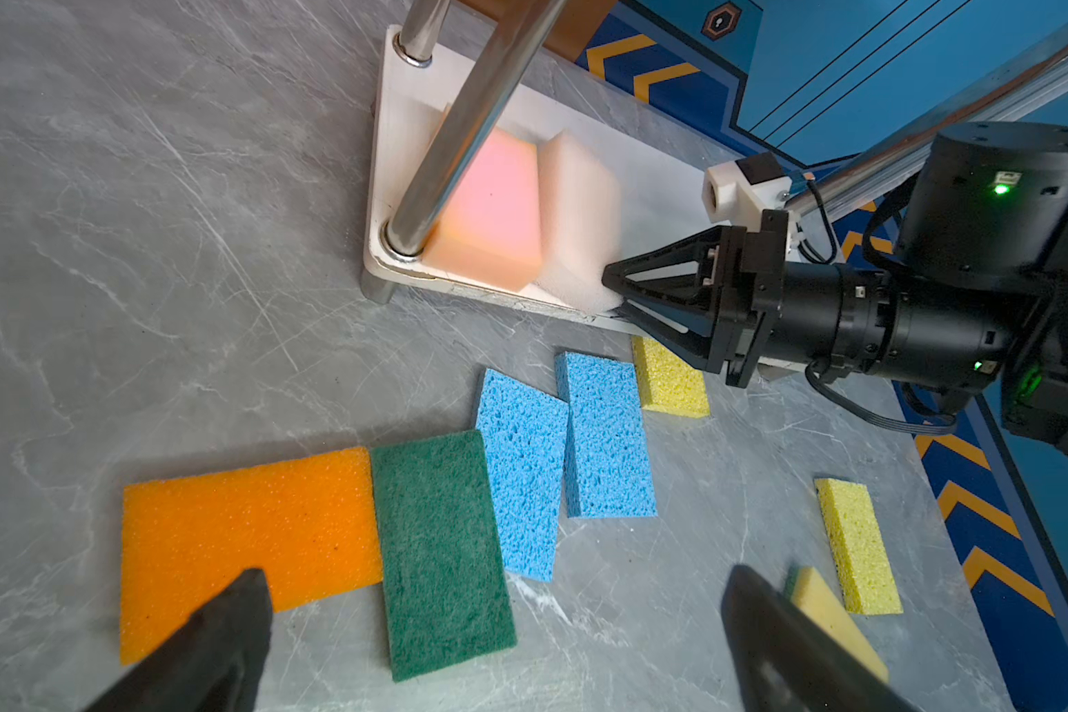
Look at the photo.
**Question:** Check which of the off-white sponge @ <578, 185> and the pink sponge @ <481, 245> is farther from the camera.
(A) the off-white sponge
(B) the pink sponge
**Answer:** A

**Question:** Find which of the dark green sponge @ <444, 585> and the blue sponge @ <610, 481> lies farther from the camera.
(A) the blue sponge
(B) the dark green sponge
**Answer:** A

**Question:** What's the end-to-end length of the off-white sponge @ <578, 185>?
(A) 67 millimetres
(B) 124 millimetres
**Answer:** B

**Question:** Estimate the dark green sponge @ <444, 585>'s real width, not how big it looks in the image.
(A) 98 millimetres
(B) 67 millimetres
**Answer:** B

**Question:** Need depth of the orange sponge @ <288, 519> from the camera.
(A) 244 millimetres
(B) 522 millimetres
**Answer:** A

